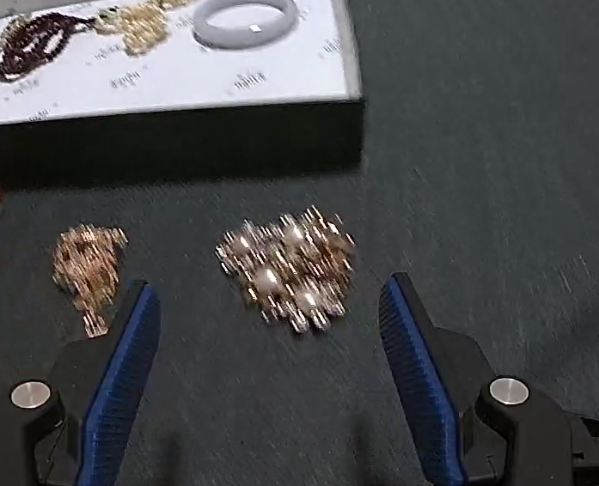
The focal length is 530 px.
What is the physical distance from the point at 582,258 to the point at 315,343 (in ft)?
0.367

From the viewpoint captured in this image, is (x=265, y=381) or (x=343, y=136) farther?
(x=343, y=136)

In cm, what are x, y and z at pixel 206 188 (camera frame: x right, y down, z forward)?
(-4.1, -2.4, 23.1)

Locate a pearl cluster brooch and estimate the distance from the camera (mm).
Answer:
[290,264], 191 mm

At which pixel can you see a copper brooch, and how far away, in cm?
[89, 259], 20.1 cm

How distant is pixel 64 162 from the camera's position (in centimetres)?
23.2

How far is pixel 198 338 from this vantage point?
185 mm

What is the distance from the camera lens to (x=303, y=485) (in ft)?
0.493

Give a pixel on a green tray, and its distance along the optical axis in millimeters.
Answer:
(100, 144), 224 millimeters

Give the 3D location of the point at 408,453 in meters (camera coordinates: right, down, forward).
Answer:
(0.034, 0.067, 0.154)

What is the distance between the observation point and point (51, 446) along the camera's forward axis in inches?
2.77

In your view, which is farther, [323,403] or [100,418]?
[323,403]

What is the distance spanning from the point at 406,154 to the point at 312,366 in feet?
0.368

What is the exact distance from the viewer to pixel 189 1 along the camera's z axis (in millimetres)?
342

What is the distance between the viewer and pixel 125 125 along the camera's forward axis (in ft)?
0.704

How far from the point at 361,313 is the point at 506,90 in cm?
16.0

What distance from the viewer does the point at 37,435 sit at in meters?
0.071

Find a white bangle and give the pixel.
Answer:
(247, 18)

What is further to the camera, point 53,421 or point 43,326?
point 43,326

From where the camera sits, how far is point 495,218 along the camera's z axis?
0.210 metres

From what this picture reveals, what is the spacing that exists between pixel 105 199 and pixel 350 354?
131 millimetres
